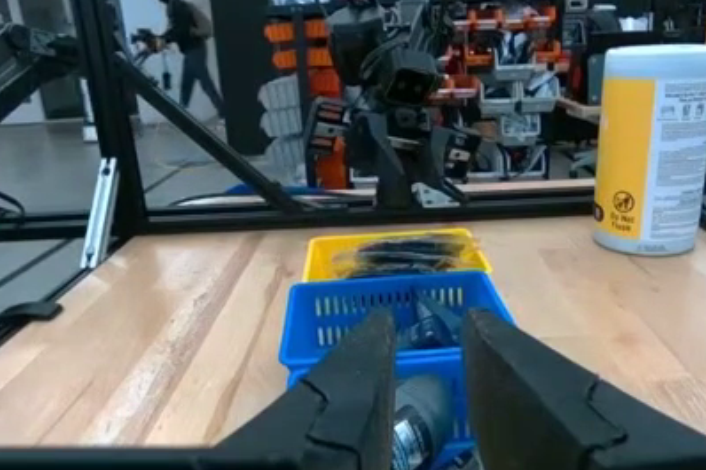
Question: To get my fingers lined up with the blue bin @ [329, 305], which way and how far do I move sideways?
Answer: 4.3 cm left

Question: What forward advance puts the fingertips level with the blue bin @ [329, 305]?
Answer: roughly 30.6 cm

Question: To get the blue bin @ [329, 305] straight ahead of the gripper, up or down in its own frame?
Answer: down

